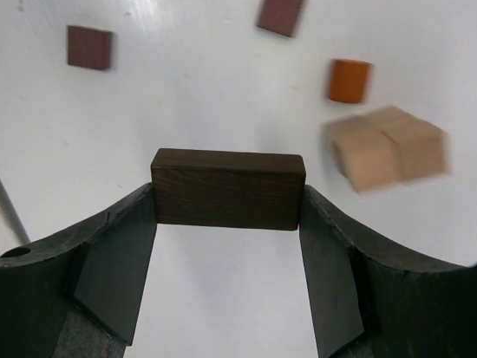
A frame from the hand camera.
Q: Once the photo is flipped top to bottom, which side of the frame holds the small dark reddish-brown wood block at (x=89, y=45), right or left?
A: left
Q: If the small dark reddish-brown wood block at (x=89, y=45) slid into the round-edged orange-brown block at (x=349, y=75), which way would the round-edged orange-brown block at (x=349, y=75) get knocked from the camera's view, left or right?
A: right
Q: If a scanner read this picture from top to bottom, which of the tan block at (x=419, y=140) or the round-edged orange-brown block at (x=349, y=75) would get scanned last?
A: the tan block
